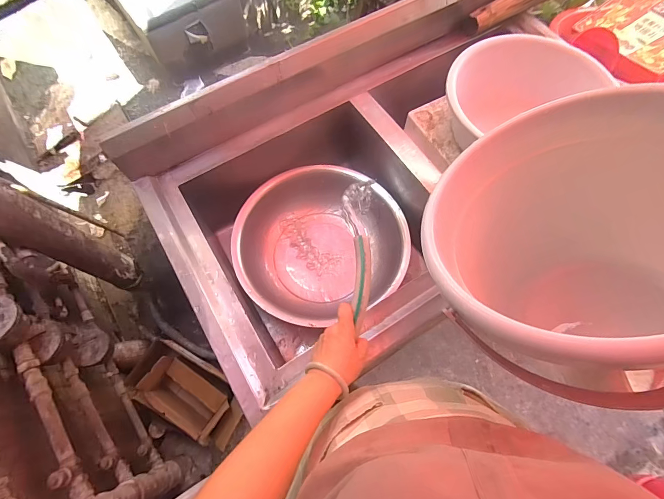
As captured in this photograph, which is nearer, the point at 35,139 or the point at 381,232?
the point at 381,232

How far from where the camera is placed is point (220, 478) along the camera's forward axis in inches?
12.44

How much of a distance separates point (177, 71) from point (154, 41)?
156 millimetres

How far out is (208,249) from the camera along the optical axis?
0.65 m

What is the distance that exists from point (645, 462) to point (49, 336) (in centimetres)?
171.0

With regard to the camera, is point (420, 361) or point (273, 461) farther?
point (420, 361)

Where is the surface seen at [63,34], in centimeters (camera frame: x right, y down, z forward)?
(-138.3, -110.6, 177.5)

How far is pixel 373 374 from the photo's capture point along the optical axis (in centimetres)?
113.2

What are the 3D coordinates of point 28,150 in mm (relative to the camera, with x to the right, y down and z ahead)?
(-1330, -435, 1512)

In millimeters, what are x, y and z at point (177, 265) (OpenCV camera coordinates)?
(-280, 30, 624)

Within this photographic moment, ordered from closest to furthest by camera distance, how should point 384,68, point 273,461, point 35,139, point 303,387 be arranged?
point 273,461 → point 303,387 → point 384,68 → point 35,139

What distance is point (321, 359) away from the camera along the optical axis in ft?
1.48

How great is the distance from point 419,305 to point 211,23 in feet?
5.23

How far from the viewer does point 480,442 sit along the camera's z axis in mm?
291

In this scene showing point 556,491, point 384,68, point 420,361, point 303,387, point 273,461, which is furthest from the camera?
point 420,361

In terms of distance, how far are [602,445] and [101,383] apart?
1.57m

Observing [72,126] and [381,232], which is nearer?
[381,232]

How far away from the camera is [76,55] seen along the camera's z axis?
1736 millimetres

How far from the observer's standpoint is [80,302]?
41.41 inches

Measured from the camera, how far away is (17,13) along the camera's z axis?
178.3cm

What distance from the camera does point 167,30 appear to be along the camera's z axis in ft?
4.76

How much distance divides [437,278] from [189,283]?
1.425 ft

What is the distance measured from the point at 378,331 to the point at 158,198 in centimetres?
49.7
